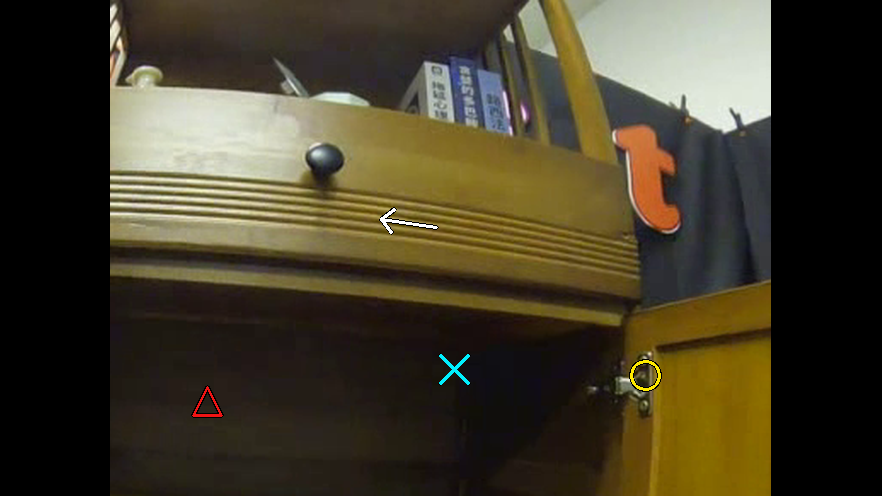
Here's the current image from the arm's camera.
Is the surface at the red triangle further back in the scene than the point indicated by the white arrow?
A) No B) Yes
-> B)
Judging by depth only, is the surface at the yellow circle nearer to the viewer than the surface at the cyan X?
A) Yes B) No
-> A)
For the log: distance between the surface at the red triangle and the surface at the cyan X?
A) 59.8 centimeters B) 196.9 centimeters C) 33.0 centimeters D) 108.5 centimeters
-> C)
